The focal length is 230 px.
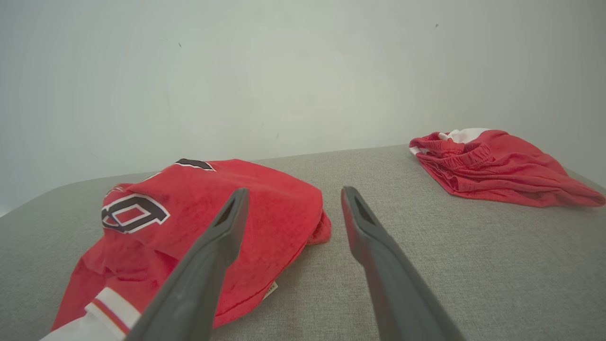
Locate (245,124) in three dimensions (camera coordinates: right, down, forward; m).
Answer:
(-0.156, -0.171, 0.619)

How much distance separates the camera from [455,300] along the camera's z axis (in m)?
0.176

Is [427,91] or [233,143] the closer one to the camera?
[427,91]

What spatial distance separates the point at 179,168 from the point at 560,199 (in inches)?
15.12

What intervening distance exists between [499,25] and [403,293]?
0.699 m

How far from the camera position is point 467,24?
0.489m

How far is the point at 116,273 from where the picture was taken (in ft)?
0.574

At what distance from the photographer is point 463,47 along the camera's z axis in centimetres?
50.8

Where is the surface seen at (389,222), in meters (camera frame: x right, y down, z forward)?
(0.093, 0.038, 0.252)

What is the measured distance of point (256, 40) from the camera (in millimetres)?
530

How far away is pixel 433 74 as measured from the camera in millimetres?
536

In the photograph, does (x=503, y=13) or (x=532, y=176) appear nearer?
(x=532, y=176)

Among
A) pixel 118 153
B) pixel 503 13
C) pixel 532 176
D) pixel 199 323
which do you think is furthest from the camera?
pixel 118 153

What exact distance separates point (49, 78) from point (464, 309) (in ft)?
3.317

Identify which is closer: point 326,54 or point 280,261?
point 280,261

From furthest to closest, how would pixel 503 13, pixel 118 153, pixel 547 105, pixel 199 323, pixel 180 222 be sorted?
pixel 118 153 > pixel 547 105 > pixel 503 13 > pixel 180 222 > pixel 199 323

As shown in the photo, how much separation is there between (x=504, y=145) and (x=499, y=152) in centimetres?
4.3

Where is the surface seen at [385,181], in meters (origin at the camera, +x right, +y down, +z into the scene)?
(0.114, -0.010, 0.324)

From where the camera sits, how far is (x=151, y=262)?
0.170 m

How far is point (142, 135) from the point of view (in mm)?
651

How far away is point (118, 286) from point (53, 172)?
0.908 metres

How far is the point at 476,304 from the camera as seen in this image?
6.74 inches

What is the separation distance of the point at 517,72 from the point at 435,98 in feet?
0.623
